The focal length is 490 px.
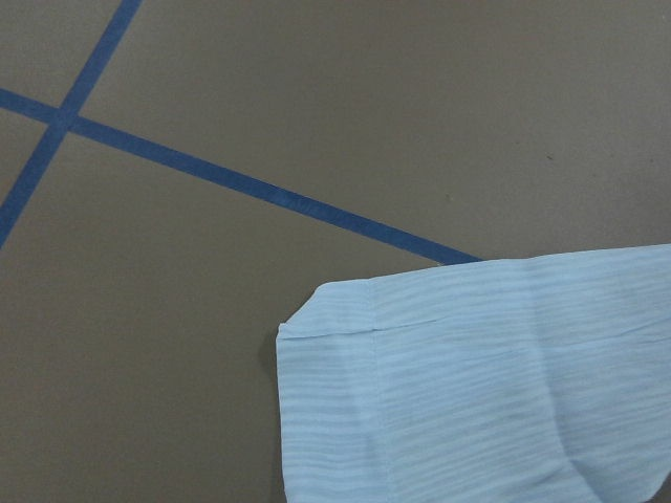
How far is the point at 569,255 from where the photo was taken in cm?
26.9

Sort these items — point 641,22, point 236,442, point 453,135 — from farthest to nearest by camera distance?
1. point 641,22
2. point 453,135
3. point 236,442

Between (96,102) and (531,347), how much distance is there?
0.850 ft

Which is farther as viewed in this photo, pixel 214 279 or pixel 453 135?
pixel 453 135

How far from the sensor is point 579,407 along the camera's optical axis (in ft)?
0.800

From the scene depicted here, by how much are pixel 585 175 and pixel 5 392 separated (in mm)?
319

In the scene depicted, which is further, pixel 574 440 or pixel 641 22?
pixel 641 22

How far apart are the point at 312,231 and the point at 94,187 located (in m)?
0.111

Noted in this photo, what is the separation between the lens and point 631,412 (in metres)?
0.246

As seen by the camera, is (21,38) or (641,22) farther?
(641,22)

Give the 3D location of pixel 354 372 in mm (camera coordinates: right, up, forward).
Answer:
(9, -57, 233)

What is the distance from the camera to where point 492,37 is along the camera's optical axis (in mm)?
304

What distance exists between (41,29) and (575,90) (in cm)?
31.1

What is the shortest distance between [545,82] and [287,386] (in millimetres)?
238

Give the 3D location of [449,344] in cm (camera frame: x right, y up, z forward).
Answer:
(5.7, -4.5, 24.5)

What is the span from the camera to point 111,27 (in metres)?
0.269

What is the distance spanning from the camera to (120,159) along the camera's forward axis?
0.817ft

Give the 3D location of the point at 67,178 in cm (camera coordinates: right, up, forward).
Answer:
(-13.4, 3.8, 24.3)

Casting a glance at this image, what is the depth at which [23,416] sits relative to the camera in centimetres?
21.1

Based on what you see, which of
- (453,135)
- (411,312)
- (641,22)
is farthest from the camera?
(641,22)

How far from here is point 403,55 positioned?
291 mm

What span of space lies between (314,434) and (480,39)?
25.1 centimetres

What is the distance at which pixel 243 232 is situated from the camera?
0.813 ft
